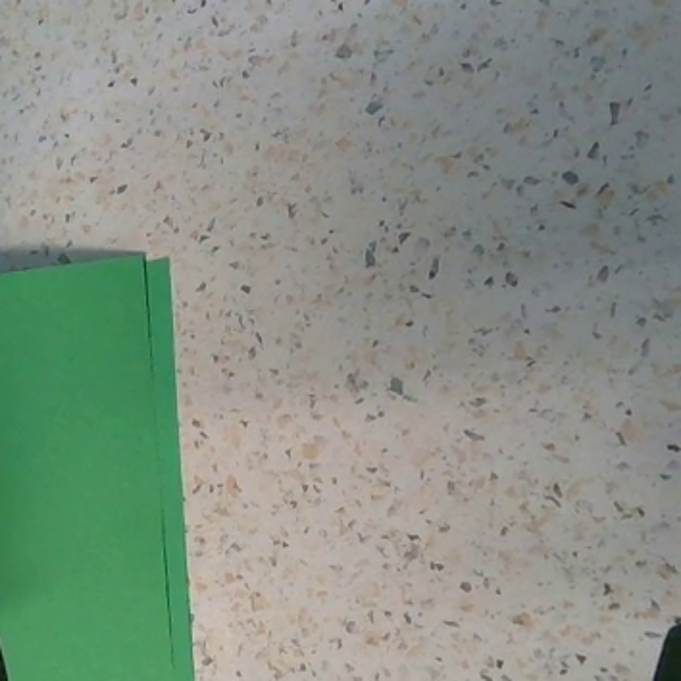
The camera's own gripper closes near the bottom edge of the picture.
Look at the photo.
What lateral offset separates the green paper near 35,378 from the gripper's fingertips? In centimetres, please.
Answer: 8.7 cm to the left
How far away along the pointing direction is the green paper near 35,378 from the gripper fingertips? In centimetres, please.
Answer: 13.6 cm
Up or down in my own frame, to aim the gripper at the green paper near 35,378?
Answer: down
